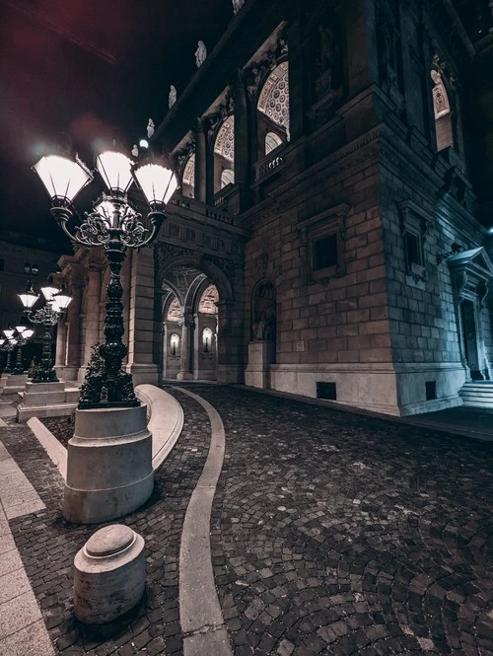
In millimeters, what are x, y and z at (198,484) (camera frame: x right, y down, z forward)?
(-642, 2105, 3824)

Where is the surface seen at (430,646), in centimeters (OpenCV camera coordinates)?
(114, 197, 176)

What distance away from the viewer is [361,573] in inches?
92.5

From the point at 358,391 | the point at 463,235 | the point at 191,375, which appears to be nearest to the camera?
the point at 358,391

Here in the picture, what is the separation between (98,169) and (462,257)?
47.1ft

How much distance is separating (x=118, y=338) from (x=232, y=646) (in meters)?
3.20

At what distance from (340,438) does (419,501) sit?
97.8 inches

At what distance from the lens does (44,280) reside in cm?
3694

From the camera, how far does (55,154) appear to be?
3.70 meters

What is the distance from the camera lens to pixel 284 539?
2.79 meters

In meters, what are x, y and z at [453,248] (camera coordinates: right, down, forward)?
(9.49, -3.67, 13.08)

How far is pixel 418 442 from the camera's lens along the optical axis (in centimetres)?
581

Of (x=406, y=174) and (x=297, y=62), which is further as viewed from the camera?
(x=297, y=62)

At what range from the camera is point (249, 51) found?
17.5 meters

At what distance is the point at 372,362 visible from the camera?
29.8 ft

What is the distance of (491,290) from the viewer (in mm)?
16484

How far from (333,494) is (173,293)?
2212 centimetres

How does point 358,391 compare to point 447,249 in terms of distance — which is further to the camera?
point 447,249

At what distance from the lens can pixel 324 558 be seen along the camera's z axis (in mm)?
2529

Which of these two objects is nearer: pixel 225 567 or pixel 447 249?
pixel 225 567

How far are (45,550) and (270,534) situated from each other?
2152 mm

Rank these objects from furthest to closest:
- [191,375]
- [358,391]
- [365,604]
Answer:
[191,375] > [358,391] > [365,604]

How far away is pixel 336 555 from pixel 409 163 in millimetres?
12999
